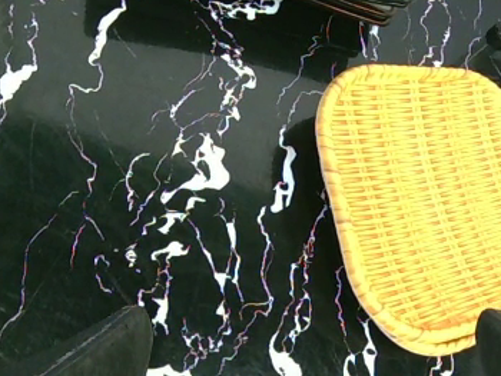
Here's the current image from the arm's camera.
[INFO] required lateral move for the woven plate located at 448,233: right
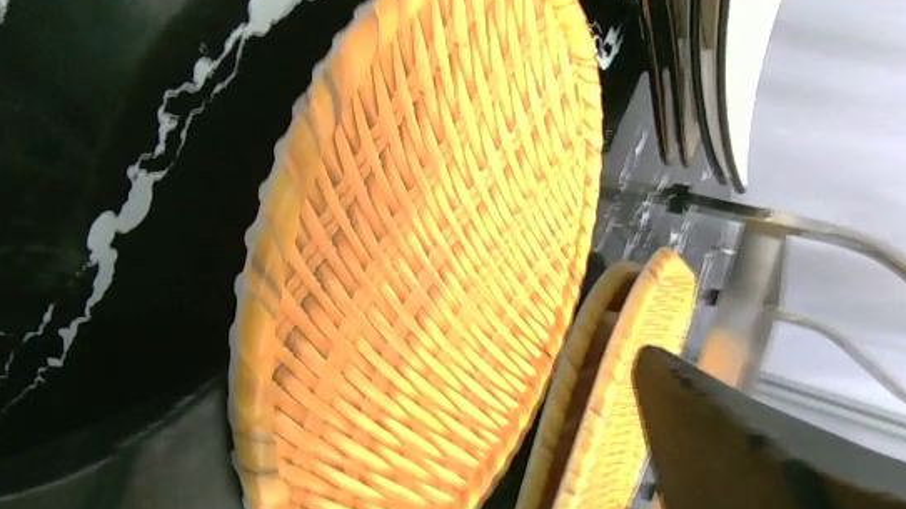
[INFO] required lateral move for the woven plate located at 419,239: left
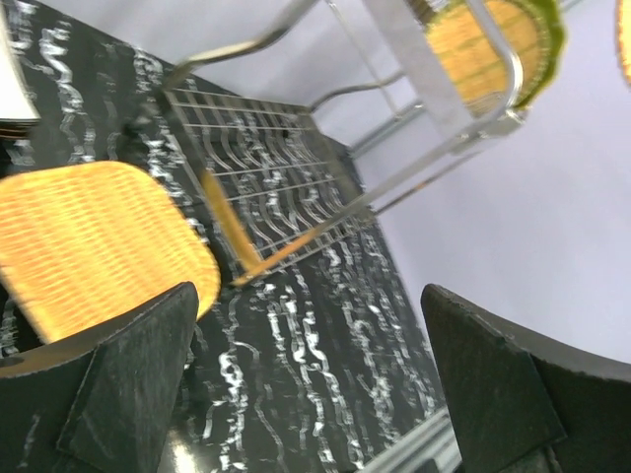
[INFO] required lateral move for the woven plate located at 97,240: left
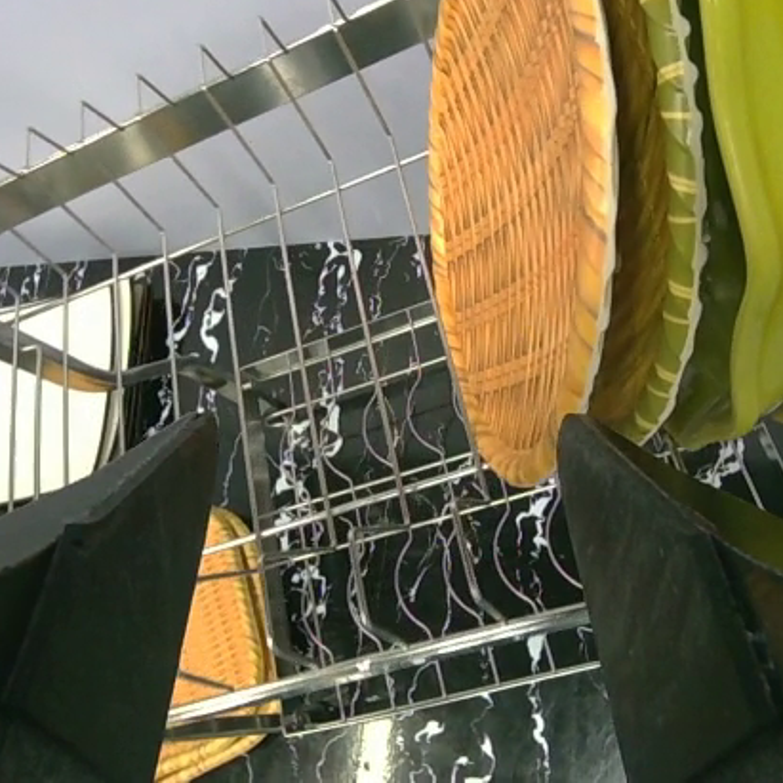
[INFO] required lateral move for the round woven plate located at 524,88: right
